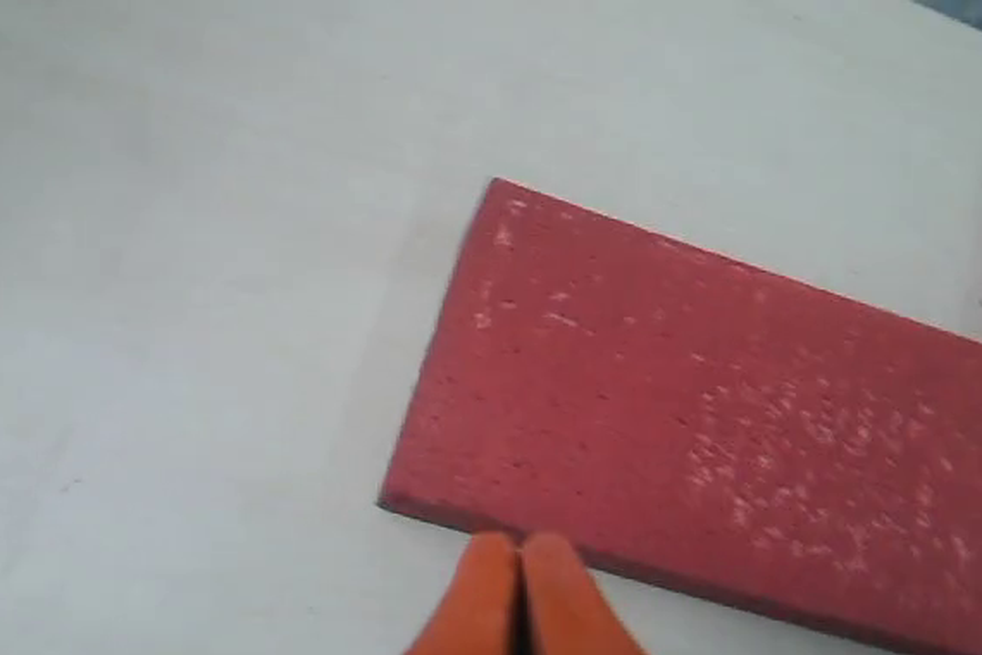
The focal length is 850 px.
Relative to the gripper, the lone brick is on the right.
Moving straight along its axis, the tool tip reaches the level of the lone brick after 173 millimeters.
